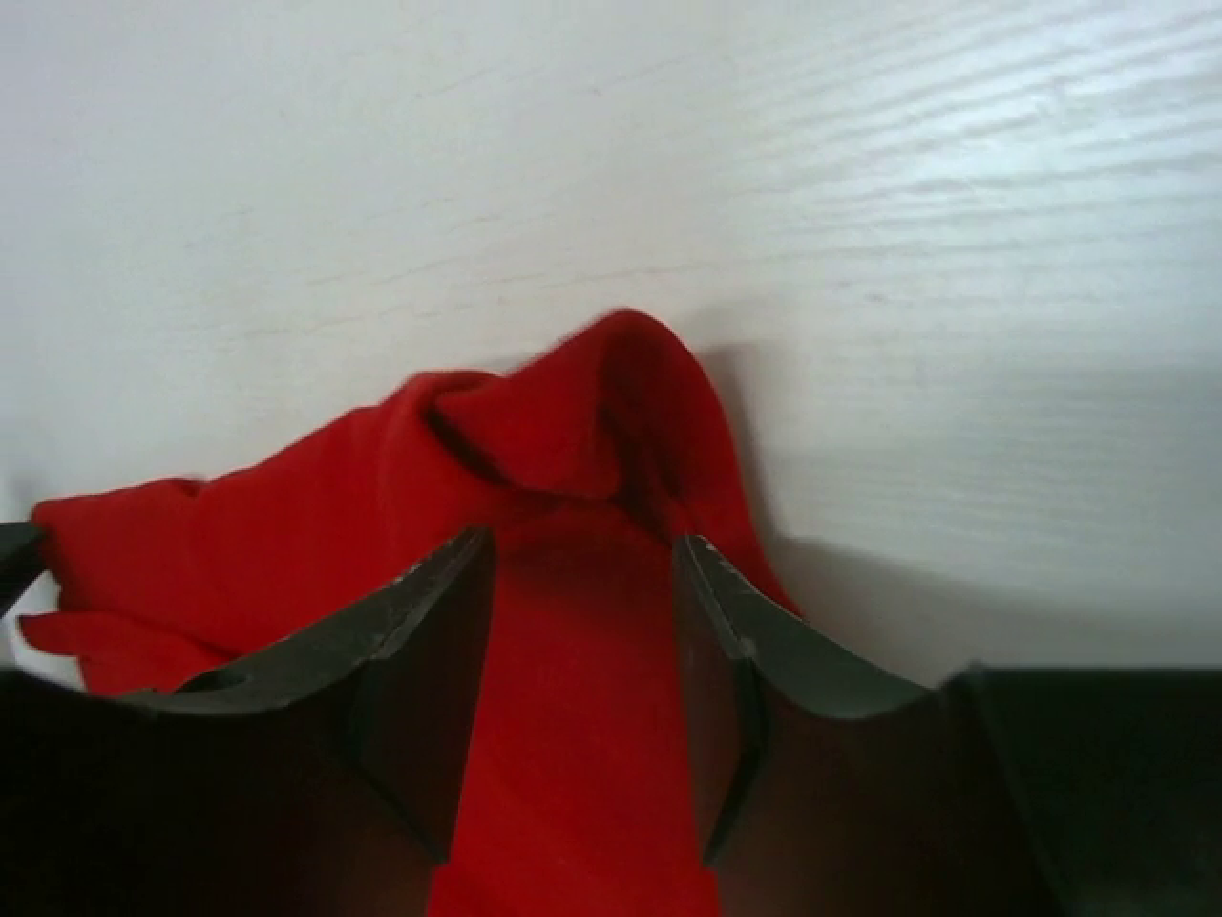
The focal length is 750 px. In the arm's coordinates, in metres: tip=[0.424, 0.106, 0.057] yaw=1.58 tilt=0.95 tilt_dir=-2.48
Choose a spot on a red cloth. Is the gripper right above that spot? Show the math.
Red cloth: at (592, 453)
Going straight down, the gripper lands at: (673, 522)
Gap right in the picture ≈ -0.011 m
Gap up in the picture ≈ 0.017 m
Picture right, in the arm's axes = (cos(yaw), sin(yaw)) = (cos(1.58), sin(1.58)) = (-0.009, 1.000)
Picture up, in the arm's axes = (-sin(yaw), cos(yaw)) = (-1.000, -0.009)
Move = gap right × picture right + gap up × picture up = -0.011 × (-0.009, 1.000) + 0.017 × (-1.000, -0.009) = (-0.017, -0.011) m
New position = tip + move = (0.424, 0.106) + (-0.017, -0.011) = (0.407, 0.095) m
Length of the move = √((-0.017)² + (-0.011)²) = 0.02025 m
Lined up (within 0.02 m)? 0.02025 ≥ 0.02, so no
